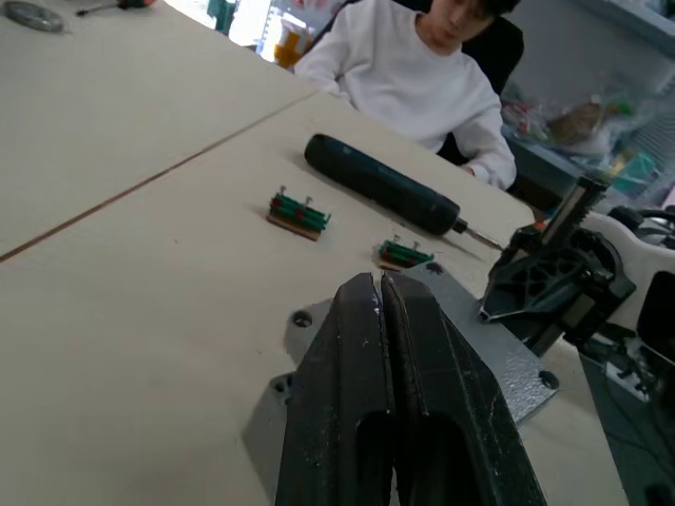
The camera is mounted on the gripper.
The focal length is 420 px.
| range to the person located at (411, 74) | 90.4 centimetres |
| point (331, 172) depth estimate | 42.0 centimetres |
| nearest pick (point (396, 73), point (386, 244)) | point (386, 244) |
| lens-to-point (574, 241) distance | 20.3 centimetres |
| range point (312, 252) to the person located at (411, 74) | 72.7 centimetres |
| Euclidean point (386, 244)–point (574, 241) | 16.6 centimetres |
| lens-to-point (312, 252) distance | 31.6 centimetres |
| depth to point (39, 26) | 38.6 centimetres |
